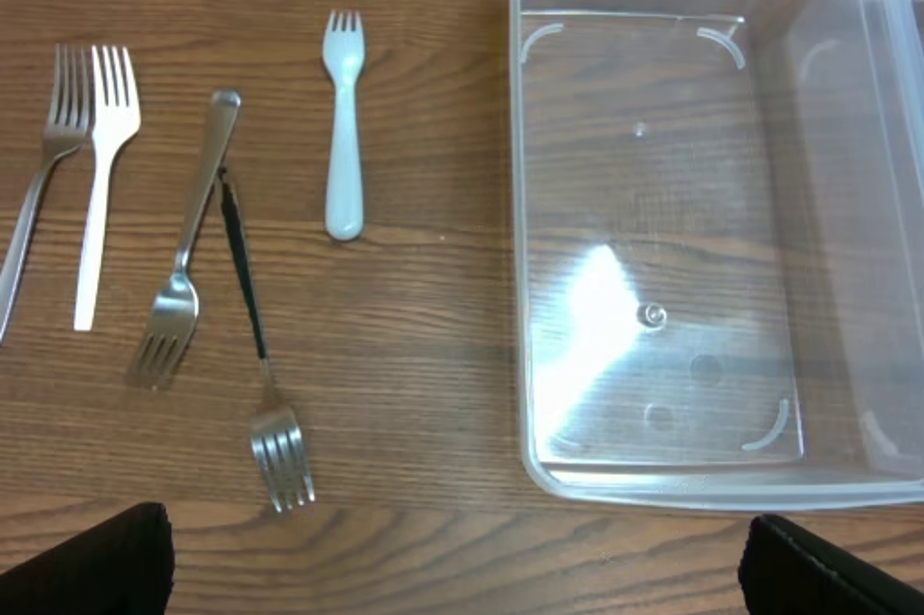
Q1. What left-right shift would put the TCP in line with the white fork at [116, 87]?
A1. 21 cm left.

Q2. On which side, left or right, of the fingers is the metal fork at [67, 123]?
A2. Left.

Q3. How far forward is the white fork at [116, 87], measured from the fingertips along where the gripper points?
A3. Approximately 31 cm.

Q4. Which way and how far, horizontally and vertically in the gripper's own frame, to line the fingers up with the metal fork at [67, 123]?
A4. 24 cm left, 3 cm up.

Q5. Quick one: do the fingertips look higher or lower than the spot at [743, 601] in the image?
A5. Higher.

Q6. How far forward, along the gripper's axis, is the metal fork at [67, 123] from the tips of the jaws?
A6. Approximately 30 cm.

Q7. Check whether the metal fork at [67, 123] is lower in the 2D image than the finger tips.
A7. No.

